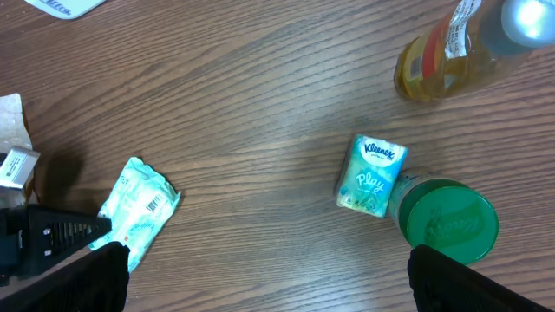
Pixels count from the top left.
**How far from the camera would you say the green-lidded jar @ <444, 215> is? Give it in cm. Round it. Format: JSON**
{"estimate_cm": 21}

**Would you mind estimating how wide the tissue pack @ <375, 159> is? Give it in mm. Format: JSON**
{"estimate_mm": 49}

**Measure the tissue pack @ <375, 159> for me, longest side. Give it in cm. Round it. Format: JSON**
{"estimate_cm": 7}

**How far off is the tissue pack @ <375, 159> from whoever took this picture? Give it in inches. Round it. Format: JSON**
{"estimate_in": 10}

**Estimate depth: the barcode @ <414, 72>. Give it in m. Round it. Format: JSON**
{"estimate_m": 0.23}

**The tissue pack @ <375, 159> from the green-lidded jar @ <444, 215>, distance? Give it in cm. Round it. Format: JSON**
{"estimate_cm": 8}

